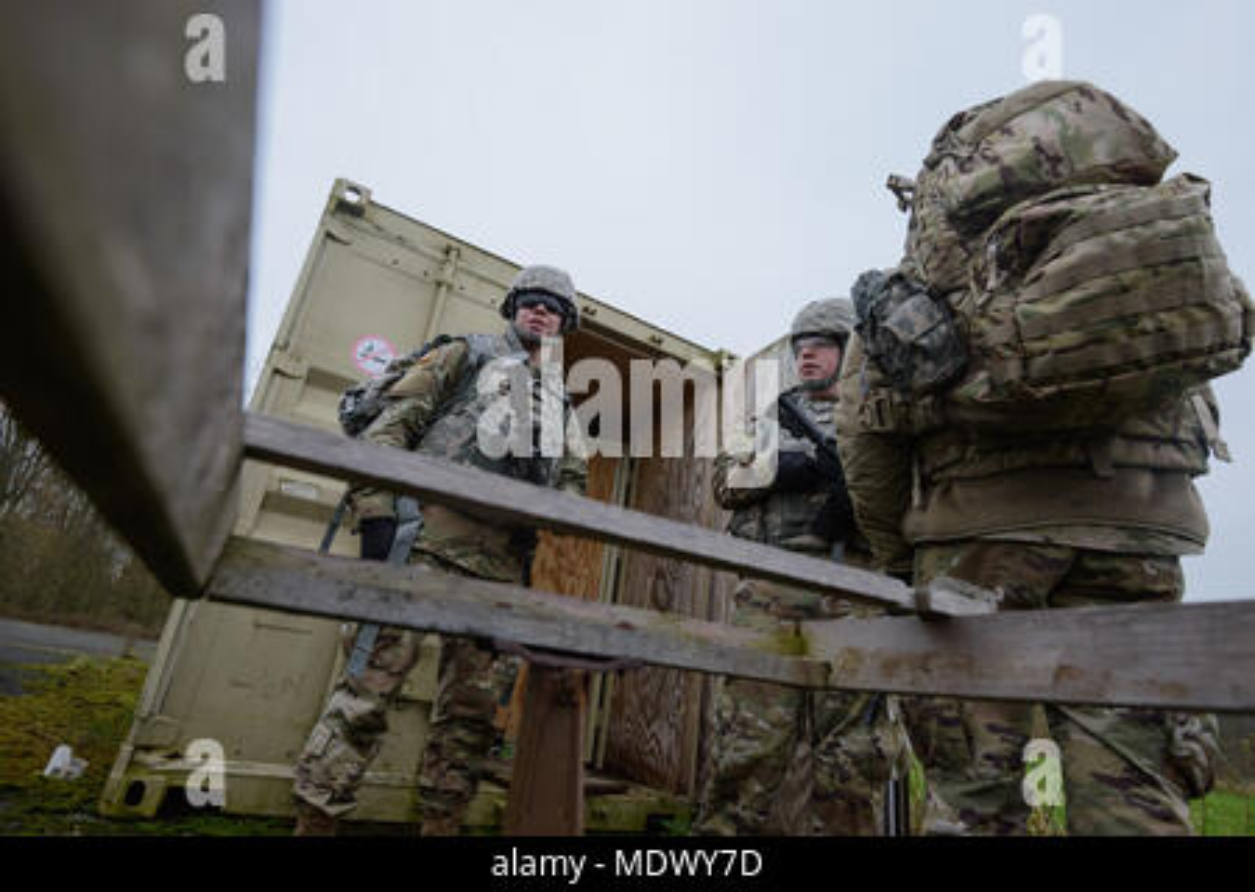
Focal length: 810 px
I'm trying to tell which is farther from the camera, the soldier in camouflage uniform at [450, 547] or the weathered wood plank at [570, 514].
The soldier in camouflage uniform.
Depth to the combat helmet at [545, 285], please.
2.93 meters.
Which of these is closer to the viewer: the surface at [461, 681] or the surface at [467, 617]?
The surface at [467, 617].
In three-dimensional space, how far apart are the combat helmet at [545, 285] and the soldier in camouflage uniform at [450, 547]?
1.04 meters.
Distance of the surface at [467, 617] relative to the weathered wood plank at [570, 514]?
0.22 meters.
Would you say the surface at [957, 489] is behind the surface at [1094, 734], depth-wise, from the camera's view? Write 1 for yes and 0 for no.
1
